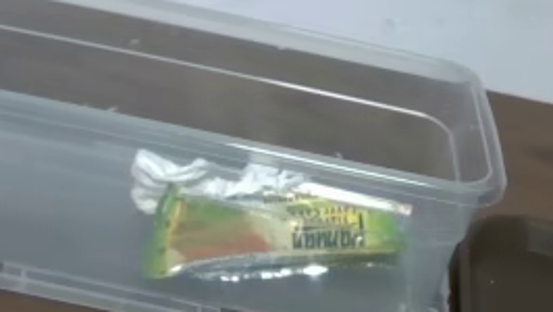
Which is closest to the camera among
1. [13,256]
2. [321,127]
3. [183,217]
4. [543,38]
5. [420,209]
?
[420,209]

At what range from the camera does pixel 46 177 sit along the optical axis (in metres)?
0.30

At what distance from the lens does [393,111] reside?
389 mm

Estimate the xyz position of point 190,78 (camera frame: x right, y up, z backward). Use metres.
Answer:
(-0.050, 0.046, -0.407)

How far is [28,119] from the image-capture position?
27.2cm

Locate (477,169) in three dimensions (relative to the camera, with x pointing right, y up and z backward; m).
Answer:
(0.088, -0.006, -0.291)

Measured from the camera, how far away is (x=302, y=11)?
0.59 meters

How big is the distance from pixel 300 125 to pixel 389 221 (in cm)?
13.6

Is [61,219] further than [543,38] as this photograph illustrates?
No

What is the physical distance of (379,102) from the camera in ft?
1.28

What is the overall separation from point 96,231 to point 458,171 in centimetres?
17.1

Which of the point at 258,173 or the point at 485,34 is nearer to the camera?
the point at 258,173

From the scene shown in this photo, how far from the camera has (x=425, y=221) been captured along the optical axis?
11.01 inches

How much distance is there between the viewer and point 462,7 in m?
0.57

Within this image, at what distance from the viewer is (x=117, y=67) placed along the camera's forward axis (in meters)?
0.41

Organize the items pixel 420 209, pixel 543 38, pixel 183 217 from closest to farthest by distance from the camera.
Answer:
pixel 420 209, pixel 183 217, pixel 543 38

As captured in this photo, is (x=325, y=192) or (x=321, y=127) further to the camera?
(x=321, y=127)

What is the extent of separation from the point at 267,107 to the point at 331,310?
13.8 cm

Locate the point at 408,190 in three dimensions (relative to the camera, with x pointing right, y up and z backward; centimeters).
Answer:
(5.3, -1.4, -26.8)

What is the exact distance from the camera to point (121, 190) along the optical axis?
11.60 inches

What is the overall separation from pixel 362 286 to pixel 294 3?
337mm

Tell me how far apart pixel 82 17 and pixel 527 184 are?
1.041 ft
